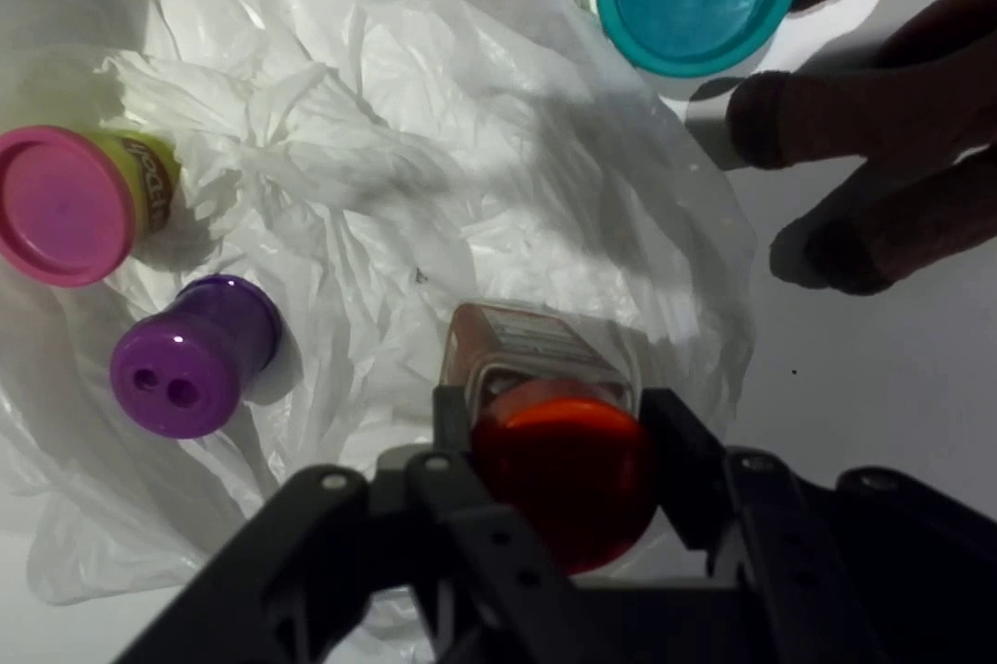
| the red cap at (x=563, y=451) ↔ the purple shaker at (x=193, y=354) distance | 13.4 cm |
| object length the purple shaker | 6.8 cm |
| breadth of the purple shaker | 3.9 cm |
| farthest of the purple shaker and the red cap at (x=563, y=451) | The purple shaker |
